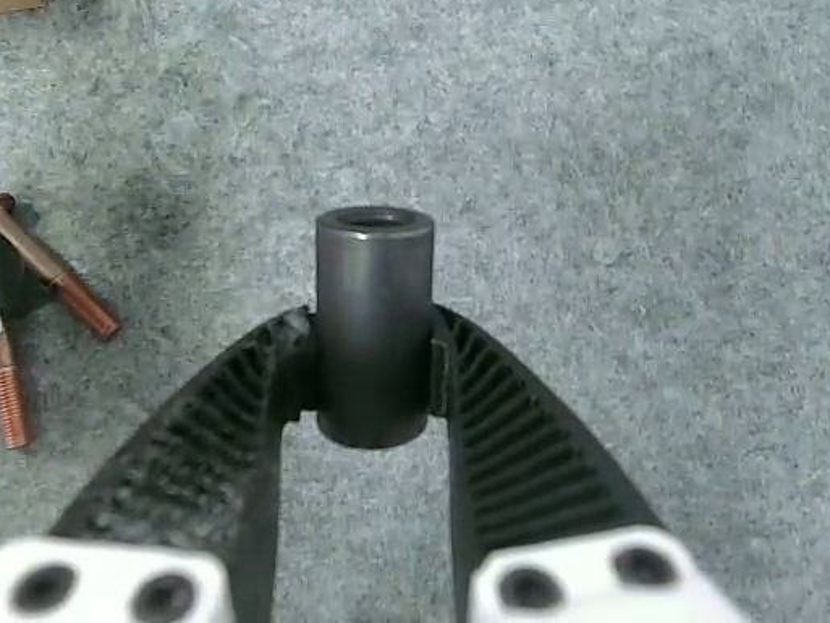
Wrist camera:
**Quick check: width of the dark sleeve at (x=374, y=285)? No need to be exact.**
I'd put it at 2 cm.

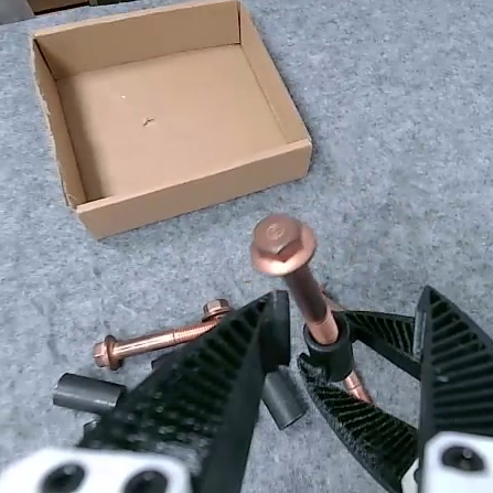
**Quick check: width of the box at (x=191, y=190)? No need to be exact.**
I'd put it at 17 cm.

